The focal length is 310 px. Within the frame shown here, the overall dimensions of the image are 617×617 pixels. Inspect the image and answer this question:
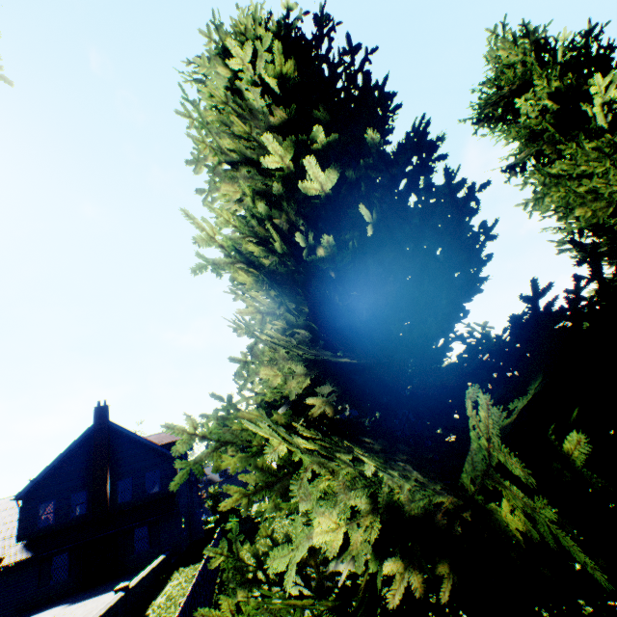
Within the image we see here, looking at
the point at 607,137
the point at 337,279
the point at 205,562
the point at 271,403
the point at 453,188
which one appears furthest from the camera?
the point at 205,562

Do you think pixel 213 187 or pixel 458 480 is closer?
pixel 458 480

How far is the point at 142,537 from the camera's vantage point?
2289 cm

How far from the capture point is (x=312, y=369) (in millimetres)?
3230

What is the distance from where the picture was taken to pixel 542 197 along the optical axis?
9.00 m

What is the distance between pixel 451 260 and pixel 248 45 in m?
4.33

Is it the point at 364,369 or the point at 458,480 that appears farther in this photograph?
the point at 364,369

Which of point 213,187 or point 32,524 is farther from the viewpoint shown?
point 32,524

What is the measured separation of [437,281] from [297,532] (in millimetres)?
3149

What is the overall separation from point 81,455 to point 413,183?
103 ft

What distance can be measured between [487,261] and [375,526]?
2988 millimetres

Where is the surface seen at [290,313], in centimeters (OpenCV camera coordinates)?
(-21, 6, 361)

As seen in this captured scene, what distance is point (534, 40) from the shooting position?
31.8 feet

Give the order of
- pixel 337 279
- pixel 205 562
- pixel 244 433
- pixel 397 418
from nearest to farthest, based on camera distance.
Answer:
pixel 337 279, pixel 244 433, pixel 397 418, pixel 205 562

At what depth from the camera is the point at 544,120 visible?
30.0ft

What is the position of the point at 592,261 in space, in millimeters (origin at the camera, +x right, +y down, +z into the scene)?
(2274, -374, 2471)

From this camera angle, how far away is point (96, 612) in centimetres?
912

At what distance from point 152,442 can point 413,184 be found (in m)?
29.2

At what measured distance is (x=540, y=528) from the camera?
1348 mm

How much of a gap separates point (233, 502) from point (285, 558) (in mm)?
1794

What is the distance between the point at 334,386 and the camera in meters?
3.60

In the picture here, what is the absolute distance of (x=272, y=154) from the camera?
3930mm

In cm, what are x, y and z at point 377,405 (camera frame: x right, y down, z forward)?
(76, 107, 340)
